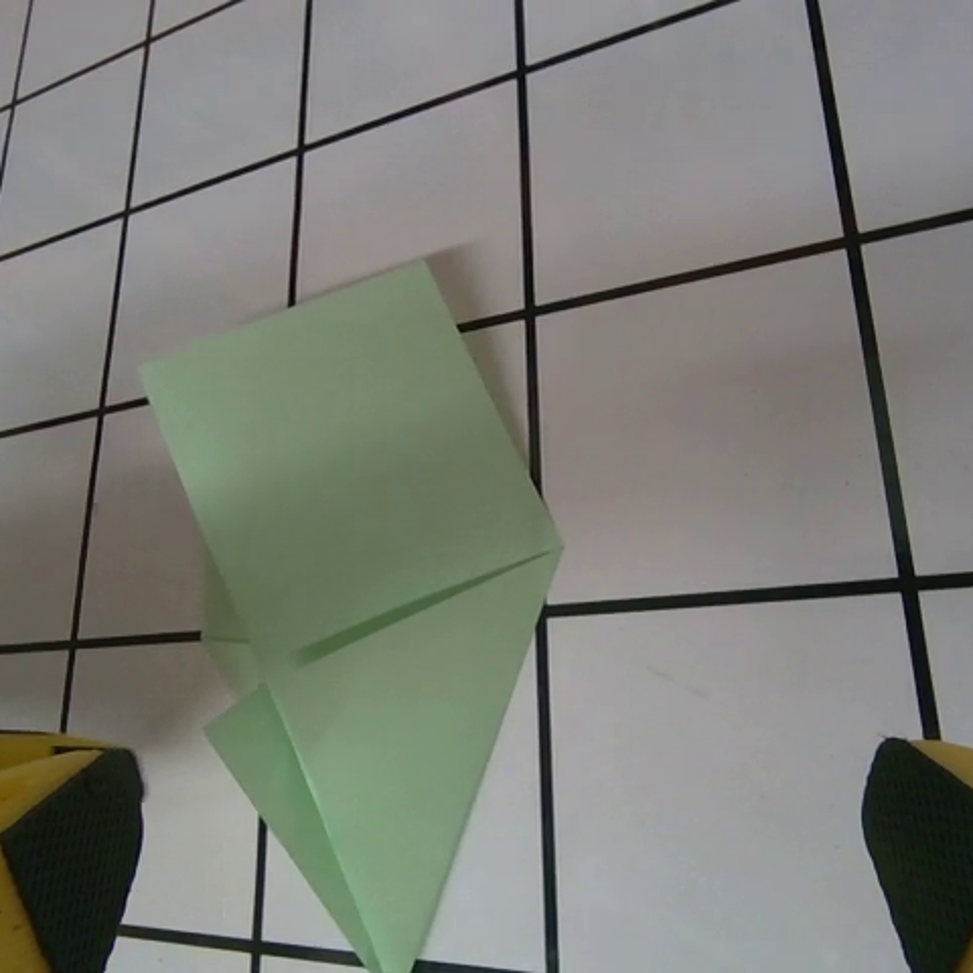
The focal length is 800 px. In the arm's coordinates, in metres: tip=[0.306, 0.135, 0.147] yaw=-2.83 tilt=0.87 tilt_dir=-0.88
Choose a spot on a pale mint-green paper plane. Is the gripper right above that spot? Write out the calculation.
Pale mint-green paper plane: pixel (384, 542)
Spot straight below the gripper: (712, 773)
Offset right in the picture ≈ -0.084 m
Offset up in the picture ≈ 0.067 m
Picture right, in the arm's axes = (cos(yaw), sin(yaw)) = (cos(-2.83), sin(-2.83)) = (-0.952, -0.307)
Picture up, in the arm's axes = (-sin(yaw), cos(yaw)) = (0.307, -0.952)
Move = offset right * picture right + offset up * picture up = -0.084 * (-0.952, -0.307) + 0.067 * (0.307, -0.952) = (0.101, -0.038) m
New position = tip + move = (0.306, 0.135) + (0.101, -0.038) = (0.407, 0.097) m
Length of the move = sqrt(0.101^2 + (-0.038)^2) = 0.108 m
Lined up (within 0.02 m)? 0.108 >= 0.02, so no
